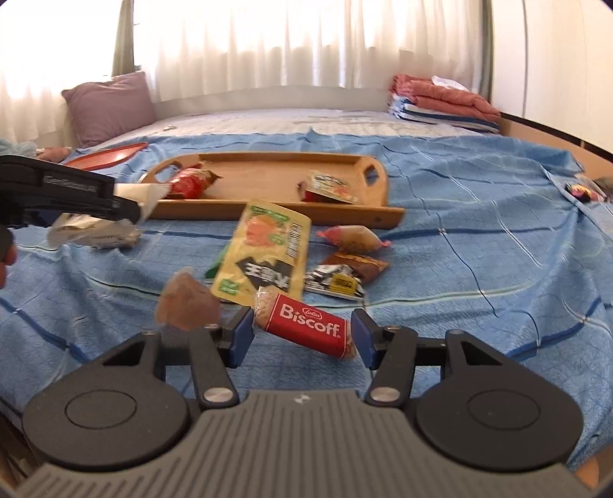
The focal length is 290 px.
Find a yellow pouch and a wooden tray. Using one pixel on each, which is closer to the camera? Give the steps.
Yellow pouch: pixel (269, 244), depth ~ 24.0 cm
Wooden tray: pixel (271, 177), depth ~ 44.7 cm
Compare the depths: 24.0 < 44.7
Answer: yellow pouch
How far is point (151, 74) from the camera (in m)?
1.480
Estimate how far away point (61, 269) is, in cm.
22.4
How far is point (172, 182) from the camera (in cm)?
34.7
